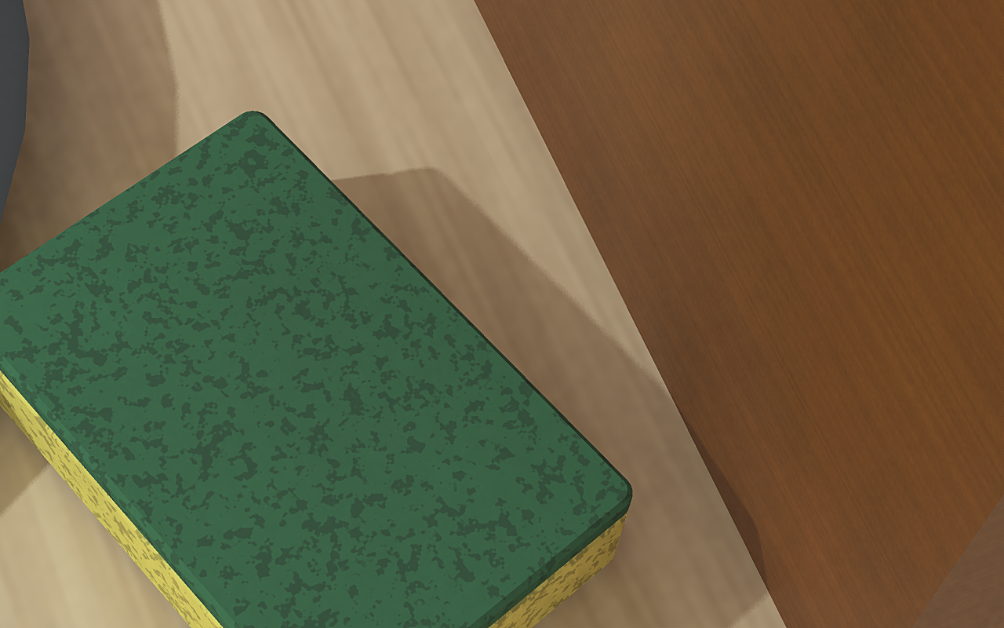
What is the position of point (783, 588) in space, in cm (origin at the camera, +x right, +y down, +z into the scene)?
(5.0, 4.8, 35.6)

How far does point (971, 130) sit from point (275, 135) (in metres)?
0.161

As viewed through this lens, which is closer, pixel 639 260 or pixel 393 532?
pixel 393 532

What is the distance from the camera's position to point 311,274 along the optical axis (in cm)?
35.8

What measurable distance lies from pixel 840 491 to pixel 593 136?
94 millimetres

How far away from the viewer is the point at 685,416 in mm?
379

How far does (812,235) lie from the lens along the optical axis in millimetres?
299

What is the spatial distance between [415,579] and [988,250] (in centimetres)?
12.1

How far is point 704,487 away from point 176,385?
100 mm

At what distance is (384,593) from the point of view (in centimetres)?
32.9

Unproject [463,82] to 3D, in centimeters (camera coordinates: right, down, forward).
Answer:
(-0.8, -4.8, 41.6)

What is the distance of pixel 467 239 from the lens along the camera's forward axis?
15.62 inches

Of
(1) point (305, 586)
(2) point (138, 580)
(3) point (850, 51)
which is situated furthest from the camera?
(2) point (138, 580)

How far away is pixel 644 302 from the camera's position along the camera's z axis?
381 mm

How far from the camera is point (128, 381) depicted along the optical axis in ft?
1.131

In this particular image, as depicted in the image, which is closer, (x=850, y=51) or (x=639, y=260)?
(x=850, y=51)

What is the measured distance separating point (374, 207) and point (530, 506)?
86 millimetres

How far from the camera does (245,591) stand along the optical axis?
0.327m

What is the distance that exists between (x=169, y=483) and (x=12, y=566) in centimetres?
4.0

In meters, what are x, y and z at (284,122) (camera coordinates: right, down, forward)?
(-0.044, -0.039, 0.407)

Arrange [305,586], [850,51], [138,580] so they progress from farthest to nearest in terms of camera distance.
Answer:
[138,580], [305,586], [850,51]

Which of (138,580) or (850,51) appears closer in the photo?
(850,51)

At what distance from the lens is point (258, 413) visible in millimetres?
343
